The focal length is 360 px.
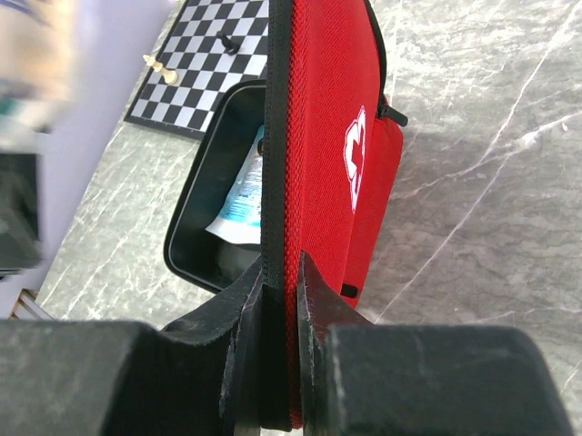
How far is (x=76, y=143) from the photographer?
726mm

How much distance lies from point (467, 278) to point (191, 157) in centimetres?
44.8

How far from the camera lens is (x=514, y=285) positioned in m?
0.316

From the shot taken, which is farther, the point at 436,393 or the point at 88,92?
the point at 88,92

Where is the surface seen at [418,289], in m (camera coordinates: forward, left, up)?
(0.354, -0.119, -0.072)

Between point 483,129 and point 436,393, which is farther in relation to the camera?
point 483,129

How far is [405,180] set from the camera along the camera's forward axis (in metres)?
0.396

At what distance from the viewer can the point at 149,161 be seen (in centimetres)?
64.3

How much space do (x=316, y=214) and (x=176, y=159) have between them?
0.518 m

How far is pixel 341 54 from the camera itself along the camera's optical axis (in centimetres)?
15.8

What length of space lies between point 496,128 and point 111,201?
63.3cm

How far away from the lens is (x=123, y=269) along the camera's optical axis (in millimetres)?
586

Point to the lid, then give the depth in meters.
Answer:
[332,136], 0.155 meters

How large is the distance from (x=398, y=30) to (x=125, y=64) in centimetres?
60.0

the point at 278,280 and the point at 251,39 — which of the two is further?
the point at 251,39

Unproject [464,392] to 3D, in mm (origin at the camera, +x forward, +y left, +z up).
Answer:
(30, -14, -15)

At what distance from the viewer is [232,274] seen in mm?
455

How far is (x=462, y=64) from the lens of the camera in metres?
0.406
